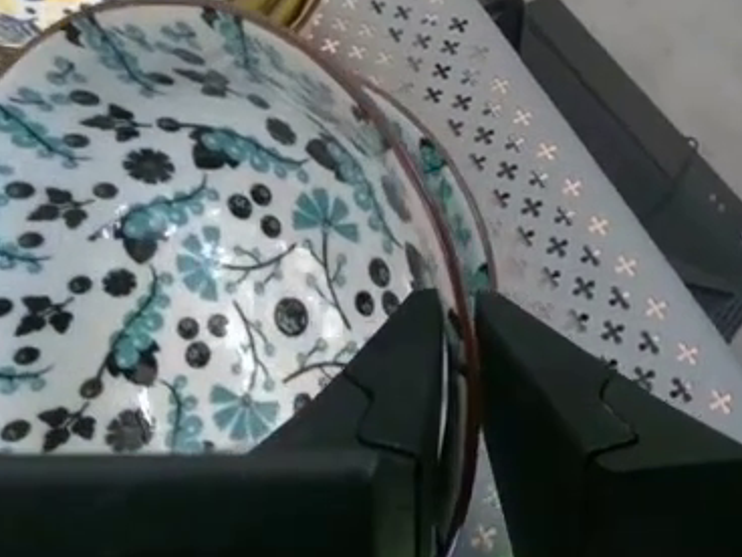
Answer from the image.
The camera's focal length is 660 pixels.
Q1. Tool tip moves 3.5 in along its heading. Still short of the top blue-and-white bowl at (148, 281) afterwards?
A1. No

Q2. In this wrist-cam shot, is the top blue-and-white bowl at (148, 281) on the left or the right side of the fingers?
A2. Left

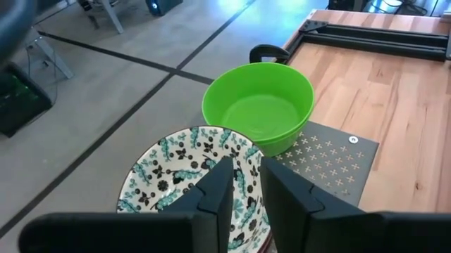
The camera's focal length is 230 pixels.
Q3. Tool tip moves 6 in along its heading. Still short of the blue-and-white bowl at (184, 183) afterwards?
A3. No

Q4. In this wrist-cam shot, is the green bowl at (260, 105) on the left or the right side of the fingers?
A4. Right

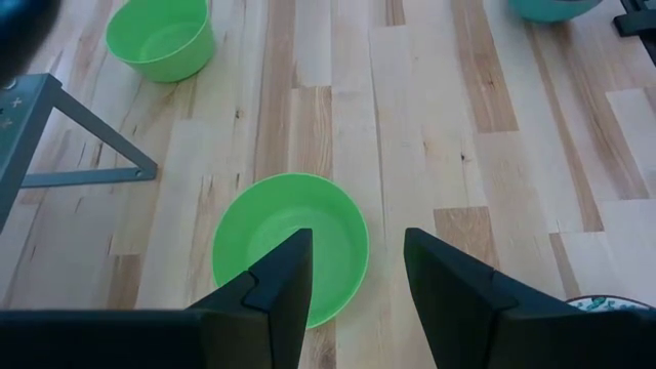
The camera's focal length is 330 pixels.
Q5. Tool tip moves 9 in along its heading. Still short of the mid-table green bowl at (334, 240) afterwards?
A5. No

